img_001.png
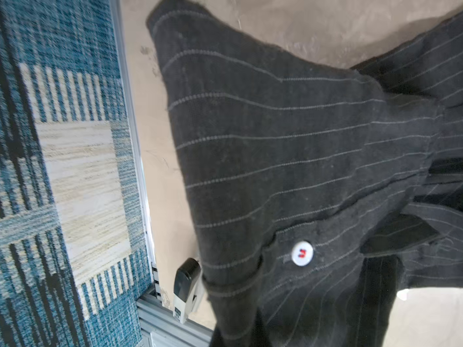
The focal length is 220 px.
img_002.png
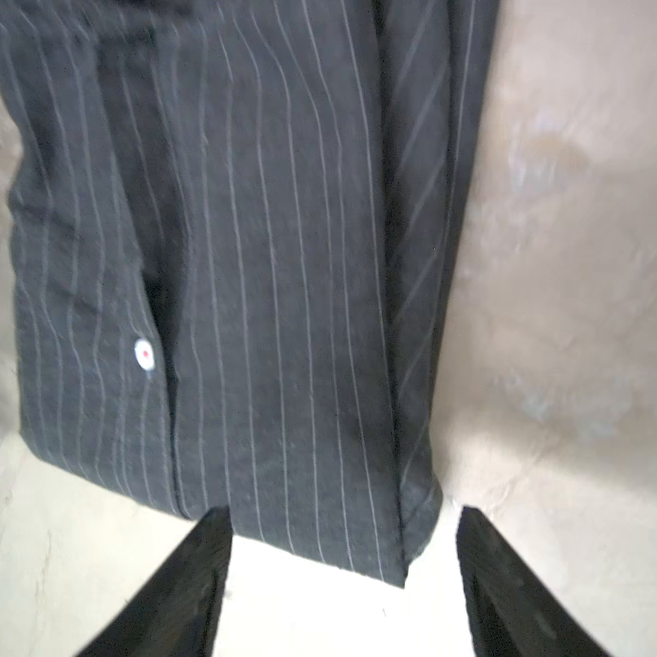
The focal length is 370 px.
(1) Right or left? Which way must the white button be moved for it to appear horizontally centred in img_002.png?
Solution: Right
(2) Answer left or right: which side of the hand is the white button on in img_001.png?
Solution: Right
